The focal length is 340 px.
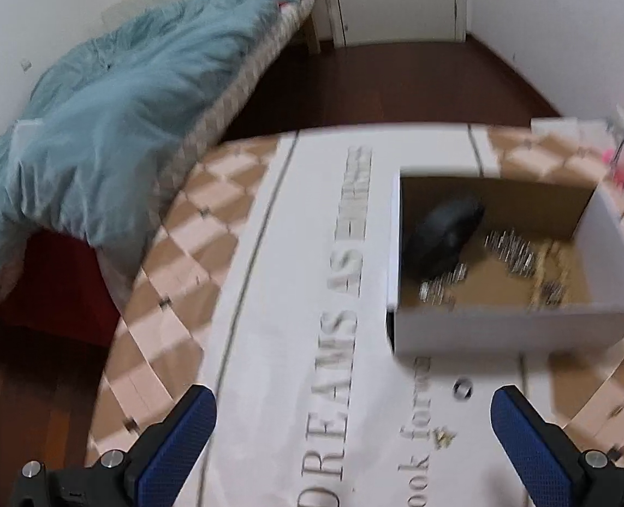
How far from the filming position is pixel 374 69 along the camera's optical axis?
5.455 ft

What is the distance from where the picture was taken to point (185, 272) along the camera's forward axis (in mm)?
320

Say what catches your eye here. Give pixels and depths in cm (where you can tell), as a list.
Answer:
- blue duvet [93,137]: 34.7 cm
- black watch [444,239]: 22.8 cm
- small black ring [462,389]
- open white cardboard box [515,329]: 16.7 cm
- white lettered runner [326,410]: 20.9 cm
- small gold earring [443,437]: 17.9 cm

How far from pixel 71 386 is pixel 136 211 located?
0.834 metres

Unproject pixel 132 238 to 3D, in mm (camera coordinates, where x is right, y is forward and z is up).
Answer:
(-222, 373, 23)

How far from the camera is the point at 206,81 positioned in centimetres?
54.5

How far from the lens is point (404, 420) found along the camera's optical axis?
7.59 inches

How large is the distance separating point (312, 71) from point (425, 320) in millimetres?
1969

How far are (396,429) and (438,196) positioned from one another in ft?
0.580

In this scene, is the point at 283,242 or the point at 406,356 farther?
the point at 283,242

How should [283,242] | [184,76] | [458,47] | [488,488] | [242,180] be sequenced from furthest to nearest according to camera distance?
[458,47] → [184,76] → [242,180] → [283,242] → [488,488]

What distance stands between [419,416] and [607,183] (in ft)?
1.178

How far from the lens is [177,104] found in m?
0.473

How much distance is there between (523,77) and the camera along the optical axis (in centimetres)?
125.9

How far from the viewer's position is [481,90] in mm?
1353

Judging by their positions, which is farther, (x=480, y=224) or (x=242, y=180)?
(x=242, y=180)

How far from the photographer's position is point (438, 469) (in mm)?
166

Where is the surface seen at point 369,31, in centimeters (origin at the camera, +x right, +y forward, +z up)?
(34.9, 195.0, 156.6)
